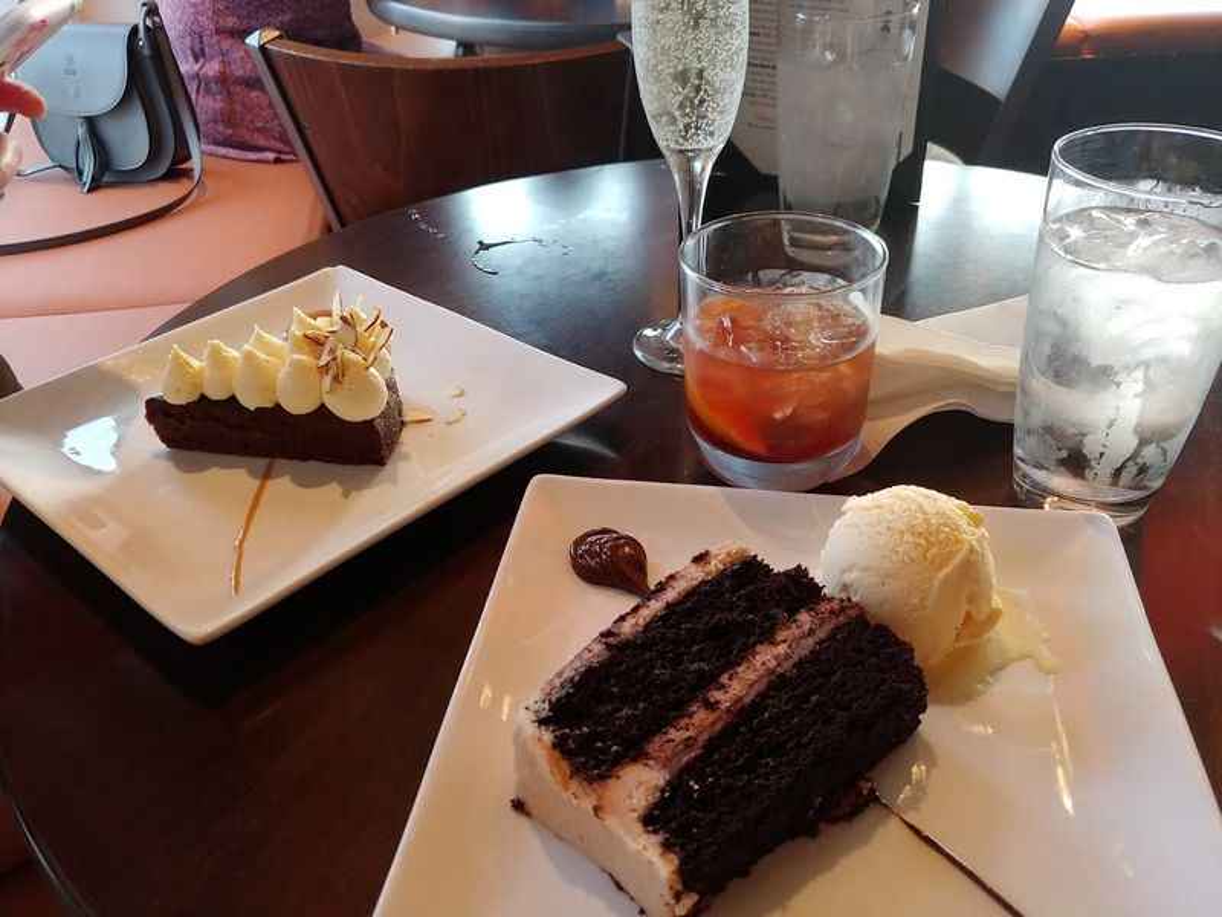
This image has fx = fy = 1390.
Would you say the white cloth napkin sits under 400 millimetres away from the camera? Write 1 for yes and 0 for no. 0
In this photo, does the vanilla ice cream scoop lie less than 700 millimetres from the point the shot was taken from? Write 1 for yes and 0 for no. 1
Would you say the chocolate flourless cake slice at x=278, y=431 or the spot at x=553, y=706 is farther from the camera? The chocolate flourless cake slice at x=278, y=431.
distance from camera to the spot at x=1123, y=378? About 492 millimetres.
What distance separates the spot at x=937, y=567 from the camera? About 445 millimetres.
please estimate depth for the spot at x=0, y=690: About 460 millimetres.
